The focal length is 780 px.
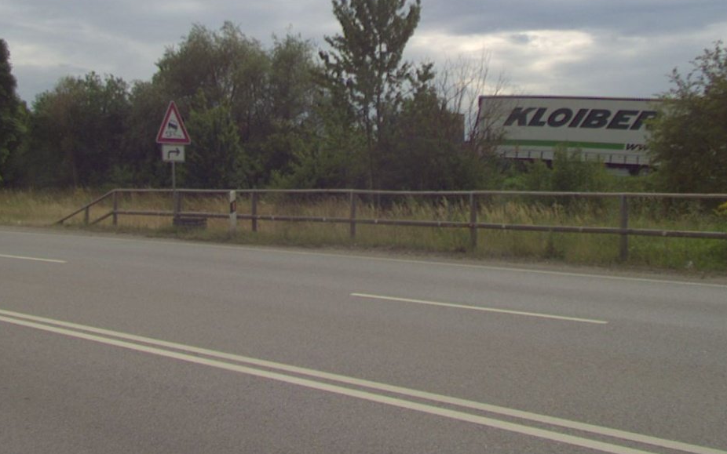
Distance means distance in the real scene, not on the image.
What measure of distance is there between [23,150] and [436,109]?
33592 mm

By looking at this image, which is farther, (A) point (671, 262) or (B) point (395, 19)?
(B) point (395, 19)

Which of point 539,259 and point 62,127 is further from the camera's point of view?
point 62,127

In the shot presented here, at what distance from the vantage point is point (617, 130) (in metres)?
39.7

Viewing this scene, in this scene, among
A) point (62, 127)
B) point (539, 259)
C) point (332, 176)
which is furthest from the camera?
point (62, 127)

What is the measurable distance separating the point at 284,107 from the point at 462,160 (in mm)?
21260

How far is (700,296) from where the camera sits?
398 inches

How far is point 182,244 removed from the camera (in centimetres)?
1718

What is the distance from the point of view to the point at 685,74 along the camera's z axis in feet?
68.1

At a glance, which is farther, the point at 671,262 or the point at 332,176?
the point at 332,176

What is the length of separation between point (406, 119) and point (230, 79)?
55.2 ft

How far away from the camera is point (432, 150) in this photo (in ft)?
85.8

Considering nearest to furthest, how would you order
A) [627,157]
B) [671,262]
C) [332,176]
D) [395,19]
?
[671,262] < [395,19] < [332,176] < [627,157]

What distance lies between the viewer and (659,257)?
13311 millimetres

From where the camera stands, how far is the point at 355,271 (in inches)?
481

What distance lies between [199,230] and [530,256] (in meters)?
7.92

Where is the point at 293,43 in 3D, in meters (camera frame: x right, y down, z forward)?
(-4.12, -10.39, 44.82)

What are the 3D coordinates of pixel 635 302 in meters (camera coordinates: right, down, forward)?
(3.09, 0.83, 9.51)

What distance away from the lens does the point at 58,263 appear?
13416mm

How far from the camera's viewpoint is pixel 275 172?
1448 inches

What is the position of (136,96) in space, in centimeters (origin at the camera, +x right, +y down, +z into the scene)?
(-1302, -724, 4337)

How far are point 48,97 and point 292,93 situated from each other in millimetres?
18586

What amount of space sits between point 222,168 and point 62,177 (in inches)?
598
